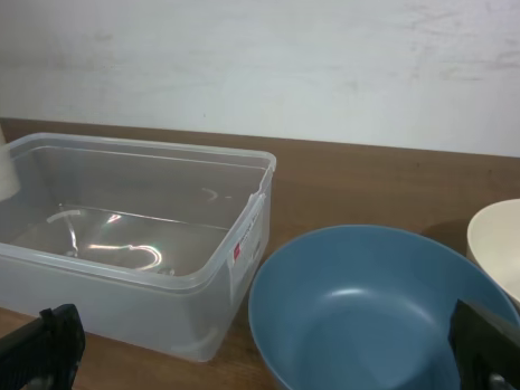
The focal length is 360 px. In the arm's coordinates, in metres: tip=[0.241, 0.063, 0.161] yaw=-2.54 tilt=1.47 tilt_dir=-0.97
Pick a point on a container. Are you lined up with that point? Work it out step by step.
Container: pixel (128, 232)
Spot straight below the gripper: below the picture
Offset right in the picture: about -0.160 m
Offset up in the picture: about 0.276 m
Picture right, in the arm's axes = (cos(yaw), sin(yaw)) = (cos(-2.54), sin(-2.54)) = (-0.824, -0.566)
Picture up, in the arm's axes = (-sin(yaw), cos(yaw)) = (0.566, -0.824)
Move = offset right * picture right + offset up * picture up = -0.160 * (-0.824, -0.566) + 0.276 * (0.566, -0.824) = (0.288, -0.137) m
New position = tip + move = (0.241, 0.063) + (0.288, -0.137) = (0.529, -0.074) m
Distance to move = sqrt(0.288^2 + (-0.137)^2) = 0.319 m
Lined up (within 0.02 m)? 0.319 >= 0.02, so no
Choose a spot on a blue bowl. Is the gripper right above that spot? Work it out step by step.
Blue bowl: pixel (358, 288)
Spot straight below the gripper: below the picture
Offset right in the picture: about 0.079 m
Offset up in the picture: about 0.163 m
Picture right, in the arm's axes = (cos(yaw), sin(yaw)) = (cos(-2.54), sin(-2.54)) = (-0.824, -0.566)
Picture up, in the arm's axes = (-sin(yaw), cos(yaw)) = (0.566, -0.824)
Move = offset right * picture right + offset up * picture up = 0.079 * (-0.824, -0.566) + 0.163 * (0.566, -0.824) = (0.027, -0.179) m
New position = tip + move = (0.241, 0.063) + (0.027, -0.179) = (0.268, -0.116) m
Distance to move = sqrt(0.027^2 + (-0.179)^2) = 0.181 m
Lined up (within 0.02 m)? 0.181 >= 0.02, so no
